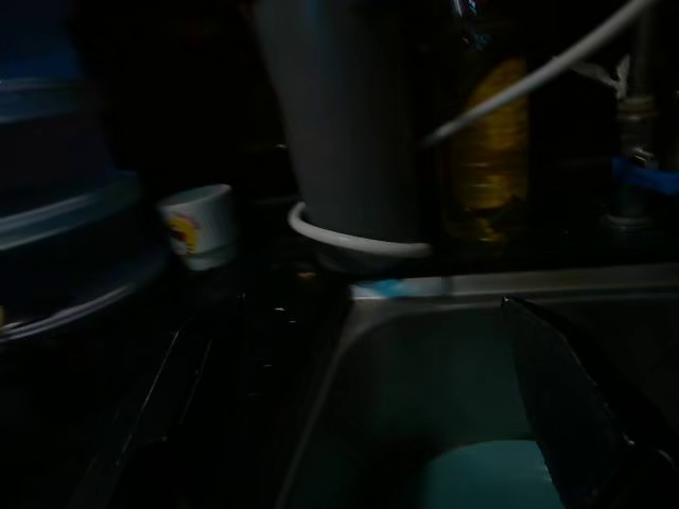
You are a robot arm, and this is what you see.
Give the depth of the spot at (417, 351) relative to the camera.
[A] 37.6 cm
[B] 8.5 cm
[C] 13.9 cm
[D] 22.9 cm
A
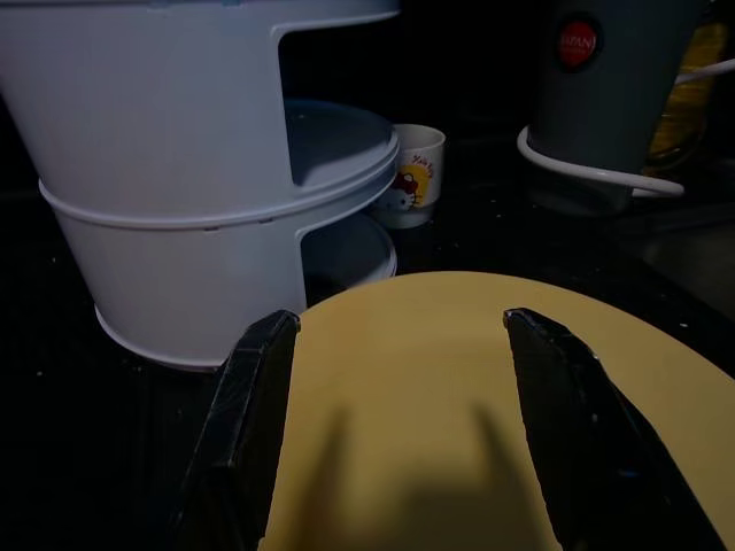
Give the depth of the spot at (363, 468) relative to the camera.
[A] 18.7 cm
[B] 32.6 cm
A
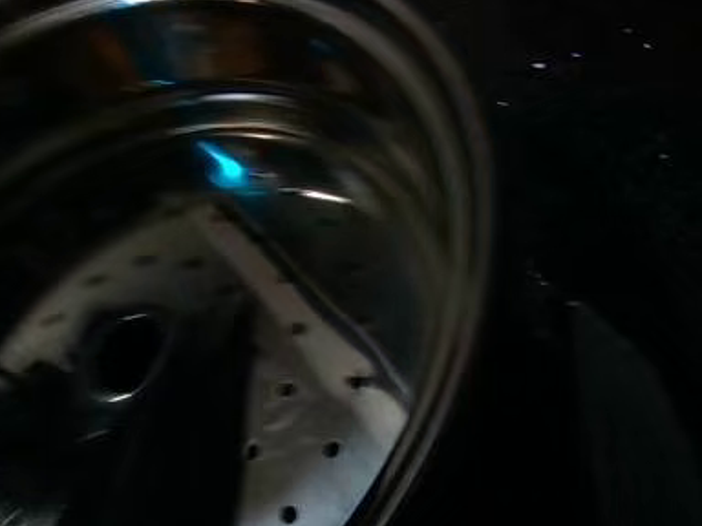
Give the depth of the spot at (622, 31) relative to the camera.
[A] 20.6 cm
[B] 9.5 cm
A
